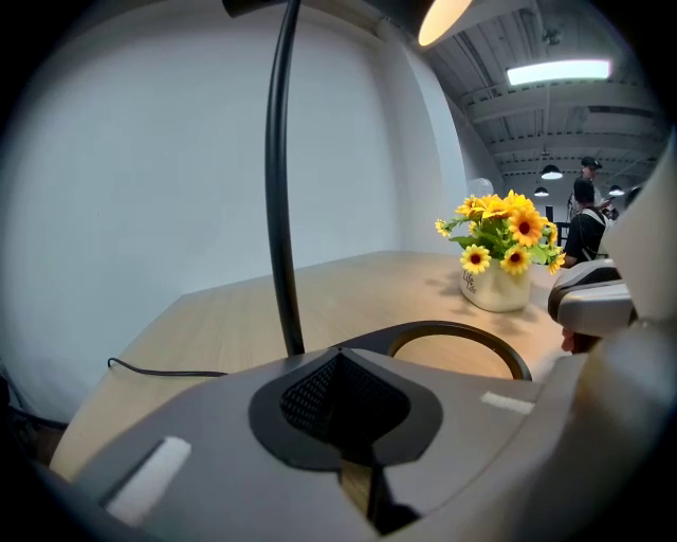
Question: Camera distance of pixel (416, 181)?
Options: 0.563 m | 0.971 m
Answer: 0.971 m

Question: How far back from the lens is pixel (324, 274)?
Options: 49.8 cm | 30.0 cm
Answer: 49.8 cm

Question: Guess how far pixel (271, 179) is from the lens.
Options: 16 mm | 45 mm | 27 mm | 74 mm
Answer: 74 mm

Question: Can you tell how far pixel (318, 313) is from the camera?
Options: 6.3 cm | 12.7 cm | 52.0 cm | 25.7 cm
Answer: 25.7 cm

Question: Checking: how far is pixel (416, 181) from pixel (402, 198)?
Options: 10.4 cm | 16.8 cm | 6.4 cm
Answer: 16.8 cm

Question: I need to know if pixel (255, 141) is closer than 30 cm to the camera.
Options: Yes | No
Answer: No

